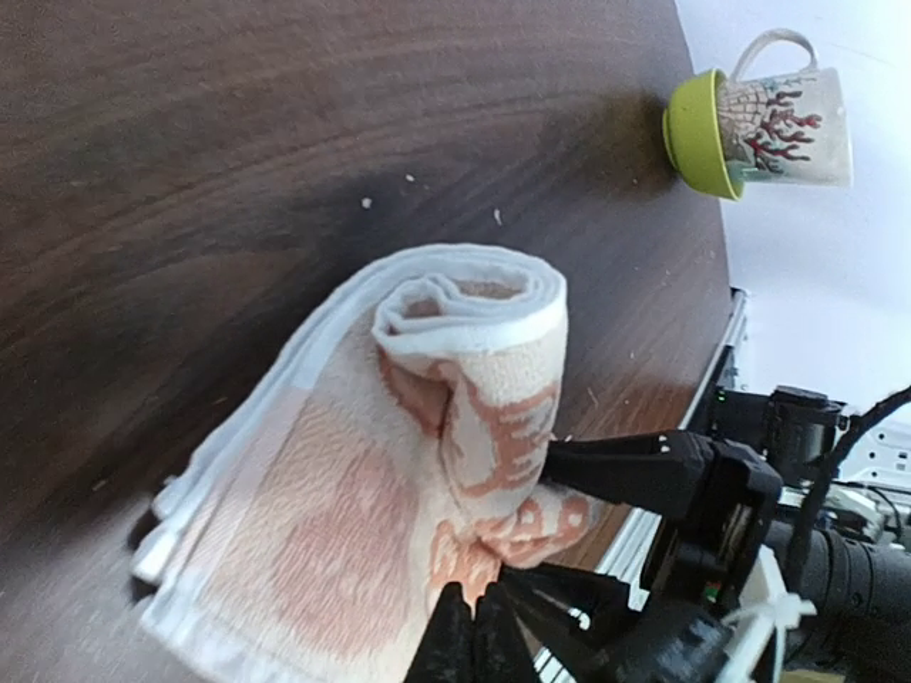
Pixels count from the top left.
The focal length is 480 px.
- Is the mug less or more of a hazard to an arm working on the left side of the view than to one on the right?
- less
- Which half of a non-mirrored copy of this photo contains the mug, left or right?
- right
